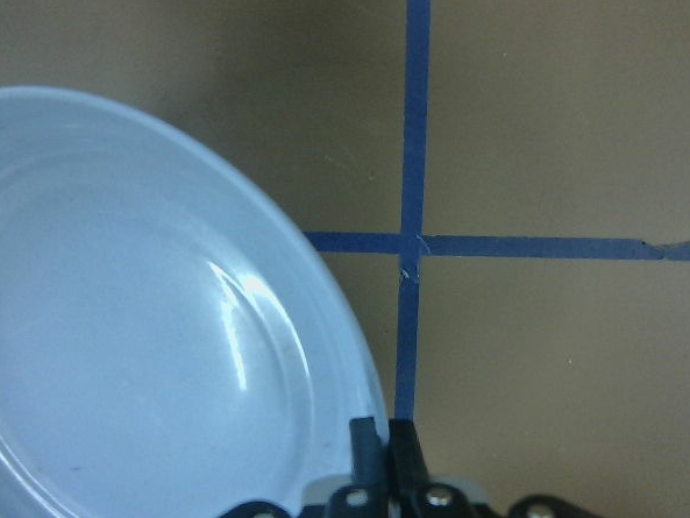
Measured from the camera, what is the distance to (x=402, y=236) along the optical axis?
0.25 metres

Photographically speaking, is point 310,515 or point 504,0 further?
point 504,0

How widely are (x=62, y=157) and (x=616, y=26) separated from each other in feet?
0.71

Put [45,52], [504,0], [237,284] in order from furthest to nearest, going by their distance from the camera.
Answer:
[45,52] > [504,0] > [237,284]

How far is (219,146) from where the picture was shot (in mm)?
249

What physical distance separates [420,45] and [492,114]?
43mm

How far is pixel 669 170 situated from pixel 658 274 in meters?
0.05

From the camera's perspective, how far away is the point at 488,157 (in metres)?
0.24

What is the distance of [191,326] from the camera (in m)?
0.20

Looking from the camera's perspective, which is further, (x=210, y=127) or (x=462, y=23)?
(x=210, y=127)

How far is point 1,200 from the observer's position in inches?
7.15

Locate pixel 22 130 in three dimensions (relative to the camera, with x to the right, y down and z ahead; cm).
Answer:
(-9.6, -3.8, 16.1)

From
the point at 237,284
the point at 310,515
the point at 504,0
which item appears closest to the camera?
the point at 310,515

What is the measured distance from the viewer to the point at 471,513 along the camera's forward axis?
0.11 metres

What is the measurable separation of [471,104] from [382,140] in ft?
0.14

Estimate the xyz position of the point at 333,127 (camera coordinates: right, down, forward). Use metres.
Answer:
(-0.005, -0.059, 0.242)

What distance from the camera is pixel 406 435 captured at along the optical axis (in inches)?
5.69

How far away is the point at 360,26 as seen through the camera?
230 mm

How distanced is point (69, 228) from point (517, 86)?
18.6 centimetres

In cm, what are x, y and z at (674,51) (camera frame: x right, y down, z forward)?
(13.6, -8.5, 22.2)

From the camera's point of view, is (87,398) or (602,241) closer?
(87,398)

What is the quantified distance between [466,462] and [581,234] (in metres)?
0.13

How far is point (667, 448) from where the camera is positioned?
27.1 cm
